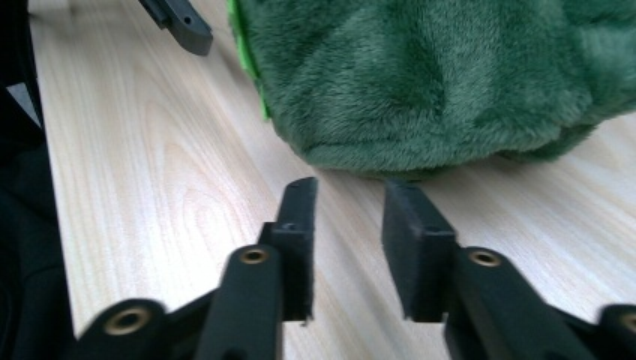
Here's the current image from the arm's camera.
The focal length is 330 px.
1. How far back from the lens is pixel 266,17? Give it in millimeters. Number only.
120
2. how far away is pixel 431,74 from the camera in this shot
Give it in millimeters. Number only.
118
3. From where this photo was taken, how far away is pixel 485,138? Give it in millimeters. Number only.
116
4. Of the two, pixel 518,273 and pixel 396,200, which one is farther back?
pixel 396,200
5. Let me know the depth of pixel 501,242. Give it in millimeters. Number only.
134
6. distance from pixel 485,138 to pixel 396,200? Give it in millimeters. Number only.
52
